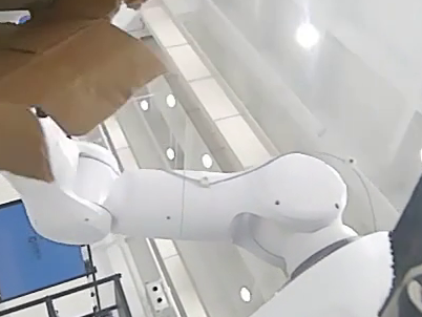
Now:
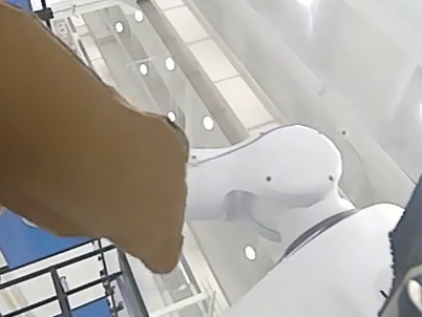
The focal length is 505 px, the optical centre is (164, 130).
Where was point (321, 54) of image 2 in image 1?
[322, 95]
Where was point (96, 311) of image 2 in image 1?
out of view
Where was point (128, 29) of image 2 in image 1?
hidden
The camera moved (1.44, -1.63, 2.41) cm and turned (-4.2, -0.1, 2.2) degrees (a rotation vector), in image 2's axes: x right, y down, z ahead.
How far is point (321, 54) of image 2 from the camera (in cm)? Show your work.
In image 1: (322, 95)
Lens distortion: small
With the camera's turn undone = (322, 95) rotated by (4.2, 0.1, -2.2) degrees = (322, 51)
Disparity in y = 51 - 54 = -3 px, too small to triangulate
Depth by eye ≈ 548.8 cm
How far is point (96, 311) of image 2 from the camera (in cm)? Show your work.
In image 1: out of view, so can't triangulate
Depth by eye ≈ 380.7 cm
